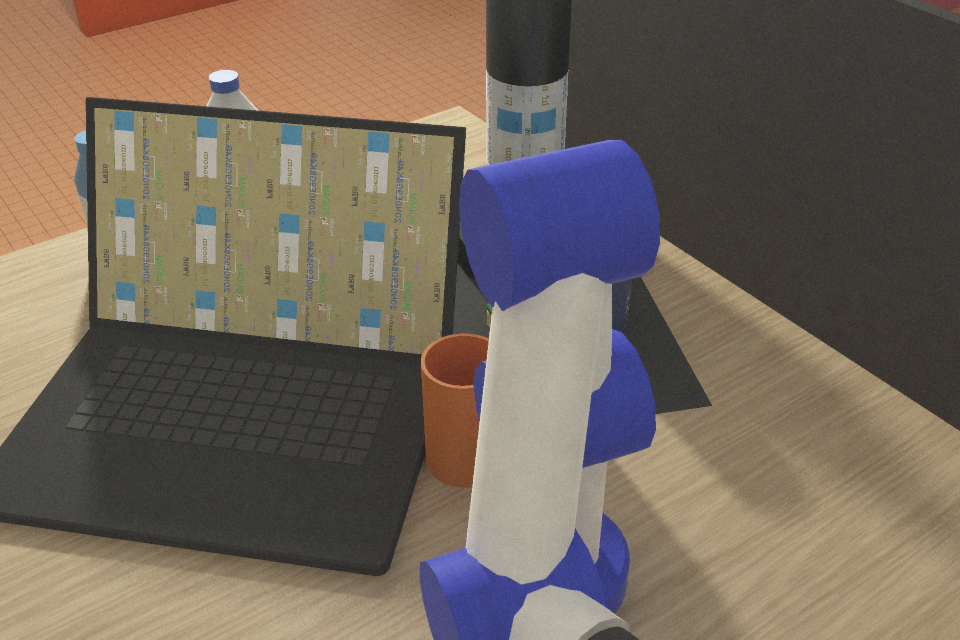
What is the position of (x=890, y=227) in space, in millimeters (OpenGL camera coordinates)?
(432, 97, -1119)

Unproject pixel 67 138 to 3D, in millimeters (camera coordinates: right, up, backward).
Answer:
(-1183, 520, -3046)

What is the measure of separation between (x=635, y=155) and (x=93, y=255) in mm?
606

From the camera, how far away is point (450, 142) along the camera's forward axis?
36.40 inches

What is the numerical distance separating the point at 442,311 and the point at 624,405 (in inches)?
13.10

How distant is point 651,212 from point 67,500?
0.532 metres

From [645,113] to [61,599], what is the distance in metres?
0.921

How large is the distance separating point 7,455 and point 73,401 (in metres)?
0.075

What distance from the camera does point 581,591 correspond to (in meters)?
0.620

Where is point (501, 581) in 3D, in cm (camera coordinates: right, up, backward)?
(1.2, -15.1, -61.4)

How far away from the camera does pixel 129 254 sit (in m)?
0.998

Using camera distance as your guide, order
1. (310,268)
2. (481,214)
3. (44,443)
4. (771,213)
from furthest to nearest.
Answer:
(771,213) > (310,268) > (44,443) > (481,214)

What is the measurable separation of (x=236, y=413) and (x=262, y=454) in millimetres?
58

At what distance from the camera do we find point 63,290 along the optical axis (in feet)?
3.572

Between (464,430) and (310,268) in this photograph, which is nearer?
(464,430)

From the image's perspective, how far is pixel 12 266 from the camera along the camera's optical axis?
1123mm

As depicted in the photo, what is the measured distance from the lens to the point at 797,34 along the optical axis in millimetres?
1127

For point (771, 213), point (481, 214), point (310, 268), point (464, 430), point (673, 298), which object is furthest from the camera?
point (771, 213)

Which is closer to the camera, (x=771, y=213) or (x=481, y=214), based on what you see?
(x=481, y=214)

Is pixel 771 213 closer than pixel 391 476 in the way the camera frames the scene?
No

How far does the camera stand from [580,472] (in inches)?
24.91

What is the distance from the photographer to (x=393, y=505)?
2.752ft

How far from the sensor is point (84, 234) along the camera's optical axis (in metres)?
1.171
